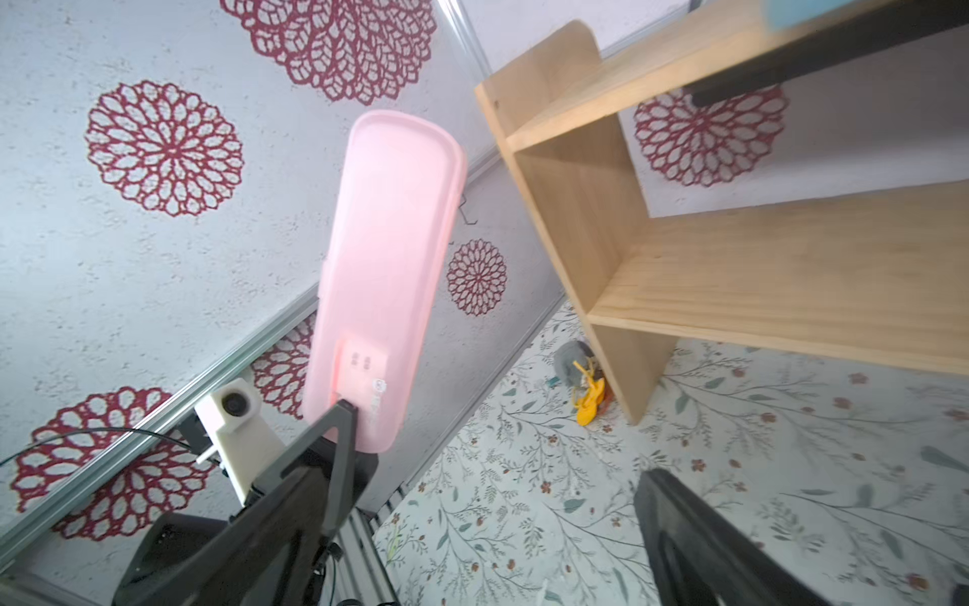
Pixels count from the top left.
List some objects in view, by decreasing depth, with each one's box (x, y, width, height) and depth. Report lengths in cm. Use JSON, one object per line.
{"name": "gray object", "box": [553, 340, 41, 48], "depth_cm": 59.4}
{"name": "yellow toy", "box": [572, 358, 33, 68], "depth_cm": 56.7}
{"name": "wooden shelf", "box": [587, 181, 382, 193], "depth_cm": 26.7}

